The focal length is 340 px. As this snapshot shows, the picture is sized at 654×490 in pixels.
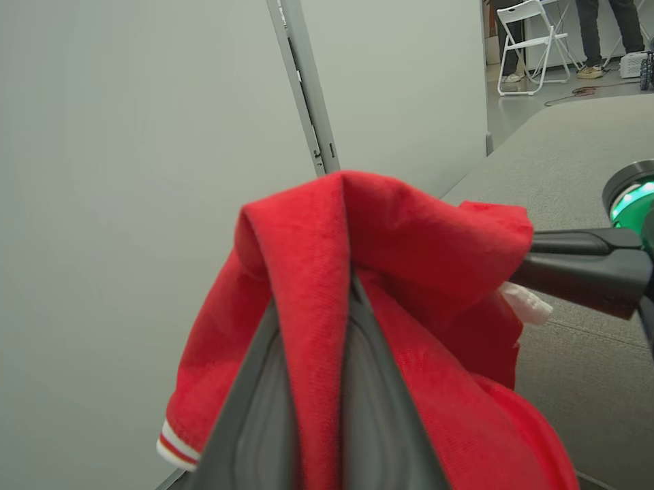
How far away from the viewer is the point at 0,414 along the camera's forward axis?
1.347 ft

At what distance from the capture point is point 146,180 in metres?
0.504

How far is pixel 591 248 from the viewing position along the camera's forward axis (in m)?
0.149

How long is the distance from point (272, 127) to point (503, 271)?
2.042ft

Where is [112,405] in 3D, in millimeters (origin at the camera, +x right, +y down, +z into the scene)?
(-351, 264, 520)

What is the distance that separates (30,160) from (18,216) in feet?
0.244

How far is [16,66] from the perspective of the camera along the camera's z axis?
0.359 metres

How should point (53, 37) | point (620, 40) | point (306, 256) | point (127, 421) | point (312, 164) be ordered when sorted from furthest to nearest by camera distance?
point (620, 40), point (312, 164), point (127, 421), point (53, 37), point (306, 256)

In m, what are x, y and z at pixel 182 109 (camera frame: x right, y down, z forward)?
(-0.239, -0.226, 0.525)

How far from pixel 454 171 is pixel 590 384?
997 mm

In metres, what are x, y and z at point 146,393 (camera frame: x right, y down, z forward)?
(-0.314, 0.260, 0.560)

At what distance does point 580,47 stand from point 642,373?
13.146ft

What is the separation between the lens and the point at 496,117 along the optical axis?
2732 mm

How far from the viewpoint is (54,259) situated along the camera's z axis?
43.2 centimetres

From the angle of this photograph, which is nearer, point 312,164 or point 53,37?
point 53,37

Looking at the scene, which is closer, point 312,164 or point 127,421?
point 127,421

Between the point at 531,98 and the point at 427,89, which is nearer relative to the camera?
the point at 427,89

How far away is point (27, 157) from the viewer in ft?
1.274

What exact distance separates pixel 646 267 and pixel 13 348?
631 millimetres

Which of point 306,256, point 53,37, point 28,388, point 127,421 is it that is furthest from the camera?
point 127,421

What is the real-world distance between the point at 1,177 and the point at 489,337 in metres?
0.541

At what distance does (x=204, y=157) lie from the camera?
1.865 feet

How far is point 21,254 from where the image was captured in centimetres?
40.2
